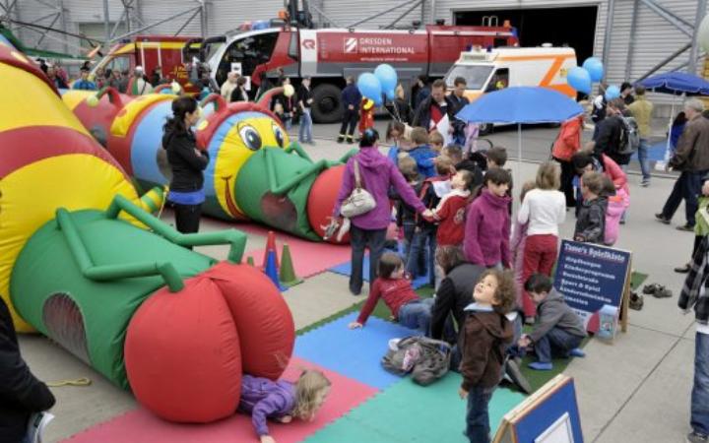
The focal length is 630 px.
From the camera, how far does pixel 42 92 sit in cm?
619

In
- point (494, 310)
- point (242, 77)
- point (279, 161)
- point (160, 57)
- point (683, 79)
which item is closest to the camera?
point (494, 310)

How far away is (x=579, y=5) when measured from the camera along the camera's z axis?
74.9 ft

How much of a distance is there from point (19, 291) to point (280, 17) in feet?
59.5

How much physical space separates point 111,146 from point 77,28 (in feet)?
111

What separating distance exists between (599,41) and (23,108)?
21195 mm

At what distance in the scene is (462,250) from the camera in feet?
19.2

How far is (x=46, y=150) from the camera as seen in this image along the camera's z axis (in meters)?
5.68

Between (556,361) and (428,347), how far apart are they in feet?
3.89

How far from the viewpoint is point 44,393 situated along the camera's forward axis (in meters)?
2.88

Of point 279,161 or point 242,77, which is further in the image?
point 242,77

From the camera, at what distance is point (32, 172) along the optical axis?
5.52m

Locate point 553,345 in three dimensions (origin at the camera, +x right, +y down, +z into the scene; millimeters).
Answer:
(1729, 1072, 5496)

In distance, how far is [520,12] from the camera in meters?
29.4

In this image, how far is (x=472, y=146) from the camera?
10.3 meters

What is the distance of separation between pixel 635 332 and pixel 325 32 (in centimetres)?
1637

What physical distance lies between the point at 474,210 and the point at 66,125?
12.9 feet

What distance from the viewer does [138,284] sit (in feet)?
15.1

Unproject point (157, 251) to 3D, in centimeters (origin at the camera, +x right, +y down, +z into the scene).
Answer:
(-156, 24, 502)

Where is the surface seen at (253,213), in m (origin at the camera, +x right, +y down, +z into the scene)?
(-1.45, -0.12, 9.09)

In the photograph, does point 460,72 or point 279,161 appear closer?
point 279,161

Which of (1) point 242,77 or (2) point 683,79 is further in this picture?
(1) point 242,77

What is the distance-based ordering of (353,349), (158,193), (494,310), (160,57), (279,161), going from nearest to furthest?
(494,310) → (353,349) → (158,193) → (279,161) → (160,57)
